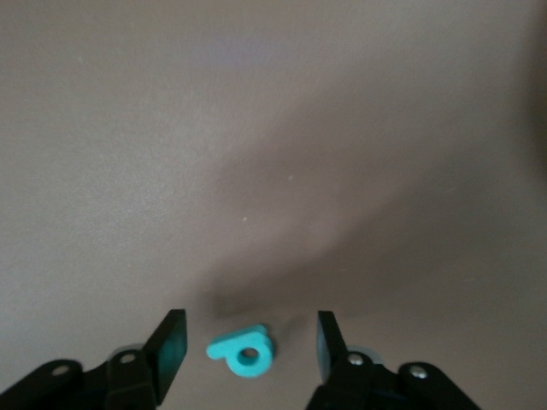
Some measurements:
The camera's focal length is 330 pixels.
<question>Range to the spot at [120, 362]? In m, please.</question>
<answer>That's 0.110 meters.</answer>
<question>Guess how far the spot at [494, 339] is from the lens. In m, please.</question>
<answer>Close to 0.176 meters.</answer>
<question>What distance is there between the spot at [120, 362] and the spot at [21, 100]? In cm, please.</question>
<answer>My estimate is 14.2 centimeters.</answer>
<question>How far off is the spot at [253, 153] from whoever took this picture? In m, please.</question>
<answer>Somewhere near 0.166 meters.</answer>
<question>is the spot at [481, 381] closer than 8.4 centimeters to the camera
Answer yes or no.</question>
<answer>No.</answer>
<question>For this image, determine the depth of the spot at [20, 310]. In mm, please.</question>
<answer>Estimated at 181 millimeters.</answer>
